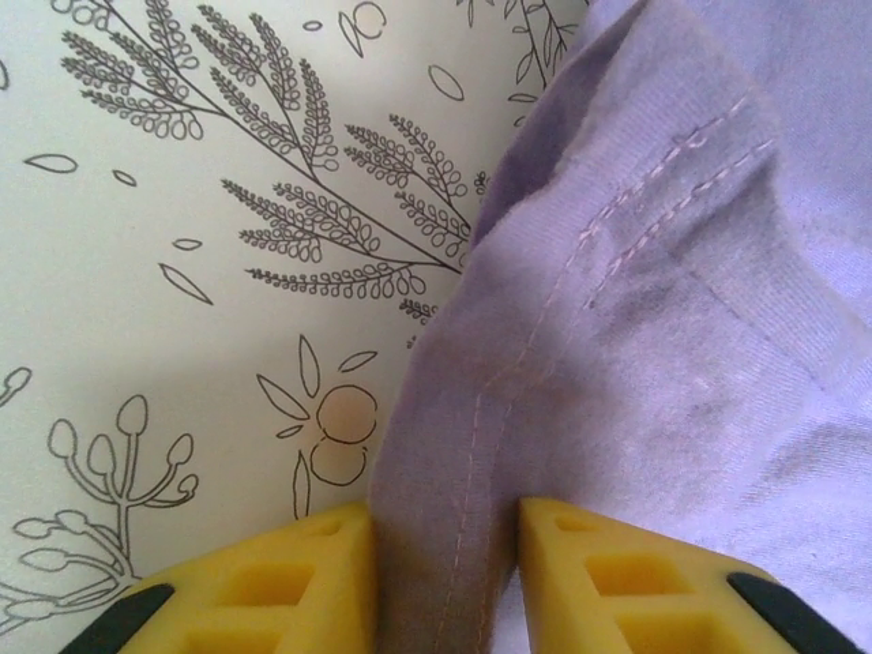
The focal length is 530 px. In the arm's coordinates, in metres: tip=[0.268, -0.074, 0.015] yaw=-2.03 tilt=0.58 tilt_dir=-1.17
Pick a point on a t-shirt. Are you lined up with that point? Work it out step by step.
T-shirt: pixel (641, 314)
Going straight down, the gripper lands at: (450, 522)
Error right in the picture ≈ 0.027 m
Error up in the picture ≈ 0.037 m
Picture right, in the arm's axes = (cos(yaw), sin(yaw)) = (cos(-2.03), sin(-2.03)) = (-0.443, -0.896)
Picture up, in the arm's axes = (-sin(yaw), cos(yaw)) = (0.896, -0.443)
Move = error right × picture right + error up × picture up = 0.027 × (-0.443, -0.896) + 0.037 × (0.896, -0.443) = (0.021, -0.041) m
Goal = tip + move = (0.268, -0.074) + (0.021, -0.041) = (0.289, -0.115) m
Distance to move = √(0.021² + (-0.041)²) = 0.046 m
Lined up (within 0.02 m)? 0.046 ≥ 0.02, so no
